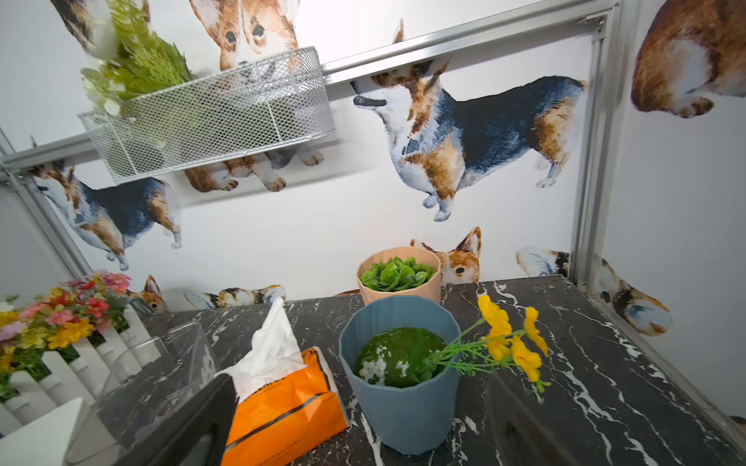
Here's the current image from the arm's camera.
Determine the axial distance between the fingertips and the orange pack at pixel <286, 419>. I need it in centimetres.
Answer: 12.2 centimetres.
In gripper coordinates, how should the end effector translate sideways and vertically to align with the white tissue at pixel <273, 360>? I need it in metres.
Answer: 0.116 metres to the left; 0.195 metres down.
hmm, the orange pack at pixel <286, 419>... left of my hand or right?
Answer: Left.
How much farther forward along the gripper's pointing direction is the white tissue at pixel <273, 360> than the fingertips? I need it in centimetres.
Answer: 17.0 centimetres.
